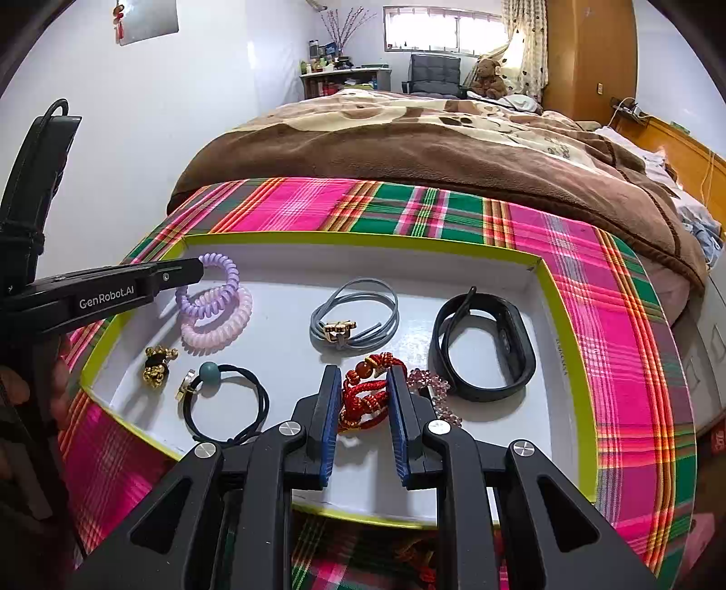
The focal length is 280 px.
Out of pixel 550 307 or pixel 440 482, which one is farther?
pixel 550 307

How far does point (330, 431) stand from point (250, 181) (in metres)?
0.366

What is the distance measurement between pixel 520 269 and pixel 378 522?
16.4 cm

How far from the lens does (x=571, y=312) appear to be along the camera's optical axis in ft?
0.528

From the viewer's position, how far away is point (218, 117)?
1286mm

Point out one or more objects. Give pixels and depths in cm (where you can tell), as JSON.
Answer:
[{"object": "gold flower", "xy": [336, 331], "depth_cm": 15.0}, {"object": "red knotted bracelet", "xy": [365, 395]}, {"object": "black wristband", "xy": [481, 340], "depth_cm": 15.2}, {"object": "pink spiral tie", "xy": [220, 331]}, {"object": "teal bead", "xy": [210, 372], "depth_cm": 13.5}]

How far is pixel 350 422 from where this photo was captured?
4.39 inches

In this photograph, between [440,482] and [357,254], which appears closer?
[440,482]

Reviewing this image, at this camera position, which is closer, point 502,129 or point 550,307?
point 550,307

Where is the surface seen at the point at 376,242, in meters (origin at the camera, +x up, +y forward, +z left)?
(0.040, 0.176, -0.010)

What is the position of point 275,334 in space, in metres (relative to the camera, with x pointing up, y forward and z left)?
(-0.018, 0.165, 0.052)

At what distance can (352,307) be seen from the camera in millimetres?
174

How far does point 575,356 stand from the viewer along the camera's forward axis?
10.7cm

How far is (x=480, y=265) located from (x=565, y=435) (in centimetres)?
11.5

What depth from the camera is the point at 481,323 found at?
0.159 m

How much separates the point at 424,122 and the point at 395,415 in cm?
81.0

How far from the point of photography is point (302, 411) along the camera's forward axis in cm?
8.6

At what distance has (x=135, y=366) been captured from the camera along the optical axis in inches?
5.89
